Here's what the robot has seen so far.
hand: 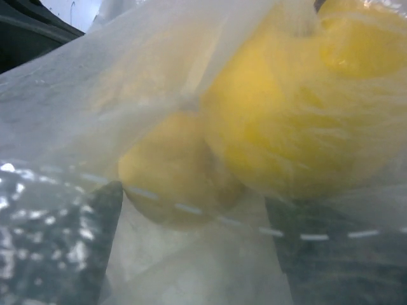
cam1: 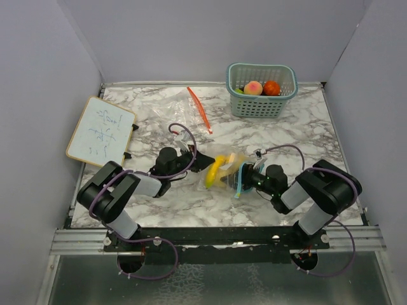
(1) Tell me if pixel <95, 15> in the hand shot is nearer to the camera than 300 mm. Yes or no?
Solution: No
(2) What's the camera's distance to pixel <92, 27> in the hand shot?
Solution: Roughly 449 mm
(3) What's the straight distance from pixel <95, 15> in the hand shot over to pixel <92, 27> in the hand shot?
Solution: Roughly 22 mm
